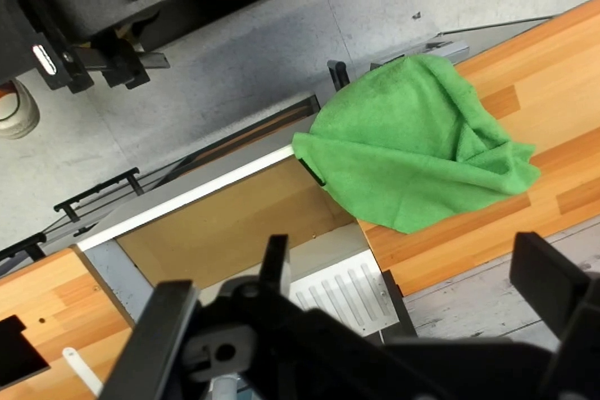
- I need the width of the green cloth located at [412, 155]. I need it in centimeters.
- Approx. 20.0 centimeters.
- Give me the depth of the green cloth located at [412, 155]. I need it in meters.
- Approx. 0.431 meters.
